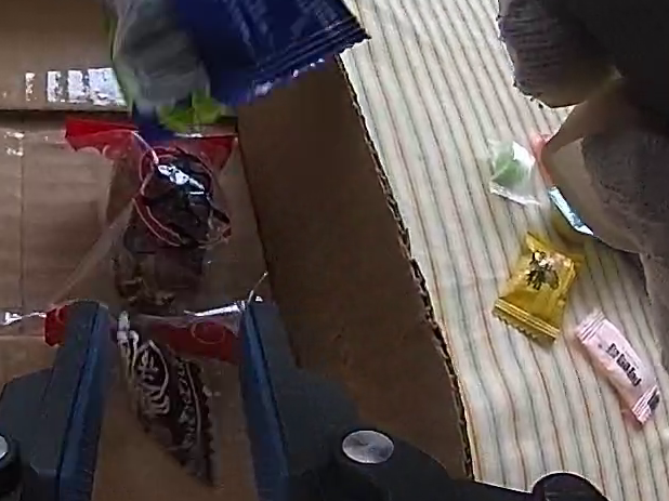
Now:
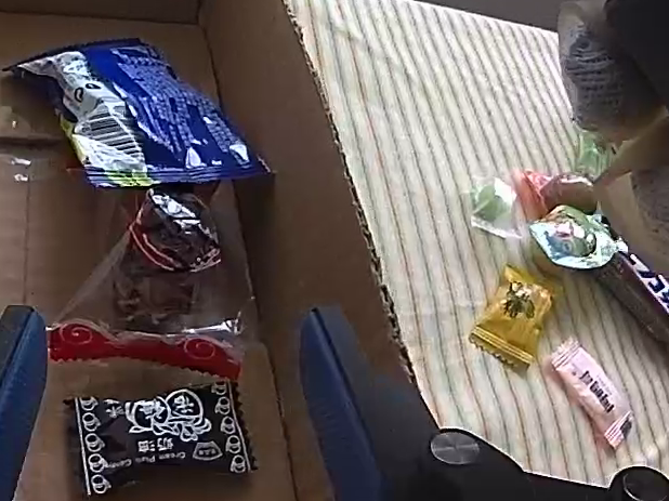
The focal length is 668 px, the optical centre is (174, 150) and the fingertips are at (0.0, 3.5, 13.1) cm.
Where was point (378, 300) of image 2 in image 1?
[406, 275]
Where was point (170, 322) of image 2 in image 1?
[176, 304]
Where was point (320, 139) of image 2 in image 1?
[337, 104]
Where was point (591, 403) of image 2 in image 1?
[618, 377]
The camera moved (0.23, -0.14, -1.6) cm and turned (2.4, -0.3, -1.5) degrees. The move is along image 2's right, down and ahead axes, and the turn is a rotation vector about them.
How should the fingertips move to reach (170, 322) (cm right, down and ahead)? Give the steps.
Match in image 1: (176, 304)
Lens distortion: too large to triangulate
Depth by eye ≈ 19.4 cm
Right of the camera = (x − centre x) × depth / focal length = (170 − 174) × 19.4 / 668 = -0.1 cm
Down from the camera = (y − centre y) × depth / focal length = (322 − 150) × 19.4 / 668 = 5.0 cm
Offset = (right, down, depth) − fingertips = (-0.1, 5.0, 19.4) − (0.0, 3.5, 13.1) = (-0.1, 1.5, 6.3) cm
Would closing now pinch that exact spot? no
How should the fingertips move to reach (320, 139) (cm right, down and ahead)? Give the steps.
Match in image 1: (337, 104)
Lens distortion: small
Corrected for the turn = (337, 104) rotated by (-2.4, 0.3, 1.5) degrees = (341, 136)
Parallax in x = 341 − 320 = 21 px
Pixels from centre = 341 − 174 = 167 px
Depth = (focal length × move right − pixels from centre × move ahead) / parallax = (668 × 0.23 − 167 × (-1.6)) / 21 = (153.64 − (-267.2)) / 21 = 420.84 / 21 = 20.0 cm
Right of the camera = (x − centre x) × depth / focal length = (320 − 174) × 20.0 / 668 = 4.4 cm
Down from the camera = (y − centre y) × depth / focal length = (139 − 150) × 20.0 / 668 = -0.3 cm
Offset = (right, down, depth) − fingertips = (4.4, -0.3, 20.0) − (0.0, 3.5, 13.1) = (4.4, -3.8, 6.9) cm
Would closing now pinch that exact spot? no
